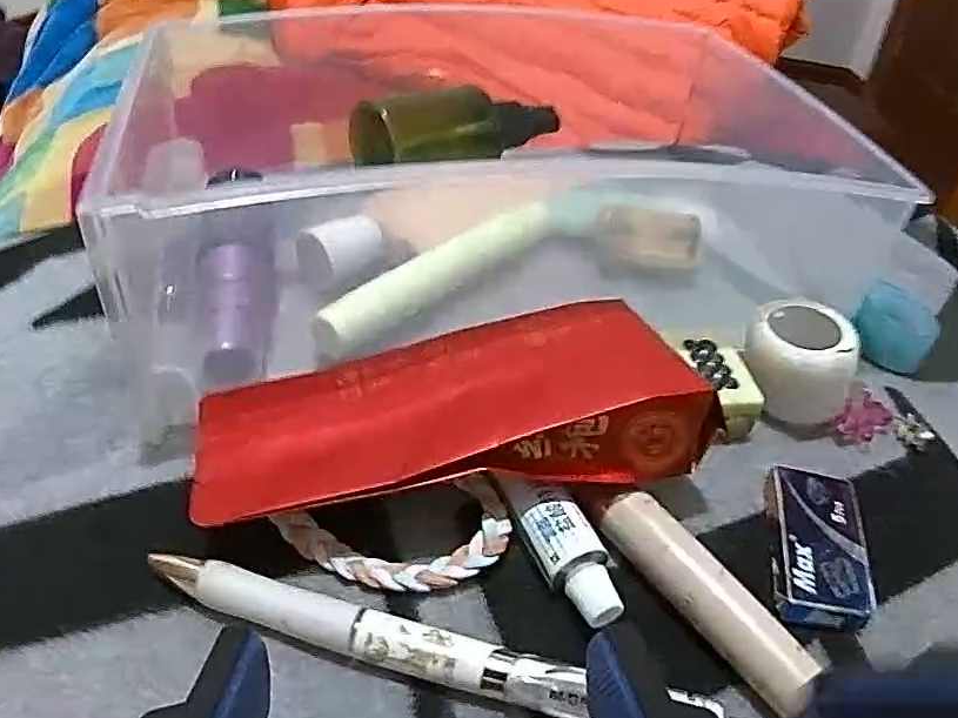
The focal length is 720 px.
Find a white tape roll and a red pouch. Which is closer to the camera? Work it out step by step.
White tape roll: at (801, 341), depth ≈ 20.6 cm
Red pouch: at (430, 417), depth ≈ 16.4 cm
Depths: 16.4 < 20.6
Closer: red pouch
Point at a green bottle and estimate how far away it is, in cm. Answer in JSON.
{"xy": [442, 126], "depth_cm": 26.5}
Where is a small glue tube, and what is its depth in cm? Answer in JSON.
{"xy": [565, 541], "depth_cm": 16.4}
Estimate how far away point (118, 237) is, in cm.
14.5
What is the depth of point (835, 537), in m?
0.175
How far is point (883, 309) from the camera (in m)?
0.245
